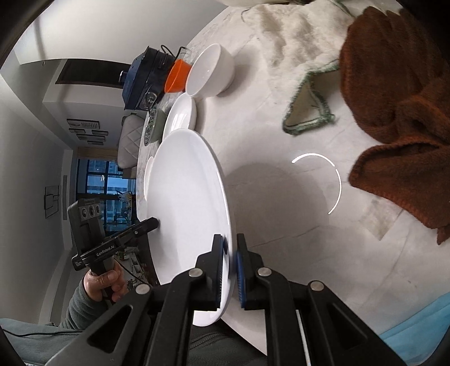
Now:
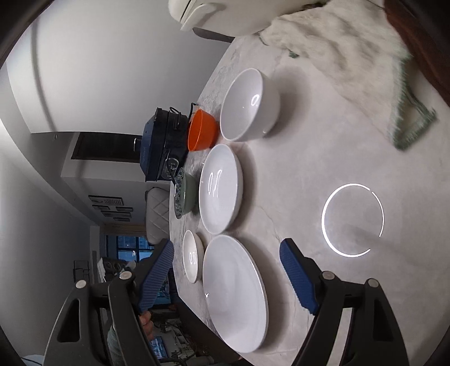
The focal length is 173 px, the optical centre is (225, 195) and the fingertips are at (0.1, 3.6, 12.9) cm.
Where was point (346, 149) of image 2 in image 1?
[258, 122]
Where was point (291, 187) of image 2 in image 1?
[220, 137]
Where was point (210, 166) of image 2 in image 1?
[176, 109]
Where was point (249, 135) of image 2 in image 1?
[203, 94]
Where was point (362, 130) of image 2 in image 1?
[272, 112]
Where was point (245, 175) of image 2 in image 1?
[198, 121]
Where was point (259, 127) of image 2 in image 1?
[211, 89]
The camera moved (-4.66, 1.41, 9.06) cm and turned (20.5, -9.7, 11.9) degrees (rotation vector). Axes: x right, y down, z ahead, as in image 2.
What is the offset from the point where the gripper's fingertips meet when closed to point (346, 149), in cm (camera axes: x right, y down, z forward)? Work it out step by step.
Same point in image 1: (258, 122)
Lens distortion: too large to triangulate
Depth ≈ 12.7 cm
Right of the camera ≈ 11.1 cm
Down from the camera ≈ -4.2 cm
From the fingertips = (right, down, depth) - fingertips = (11.1, -4.2, 12.7) - (0.1, 3.6, 12.9) = (11.0, -7.8, -0.2) cm
Is that point where the fingertips would close? no
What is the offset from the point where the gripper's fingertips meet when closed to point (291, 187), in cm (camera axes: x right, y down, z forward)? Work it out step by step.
Same point in image 1: (220, 137)
Lens distortion: too large to triangulate
Depth ≈ 19.1 cm
Right of the camera ≈ 7.6 cm
Down from the camera ≈ -0.9 cm
From the fingertips = (right, down, depth) - fingertips = (7.6, -0.9, 19.1) - (0.1, 3.6, 12.9) = (7.5, -4.5, 6.2) cm
Is that point where the fingertips would close? no
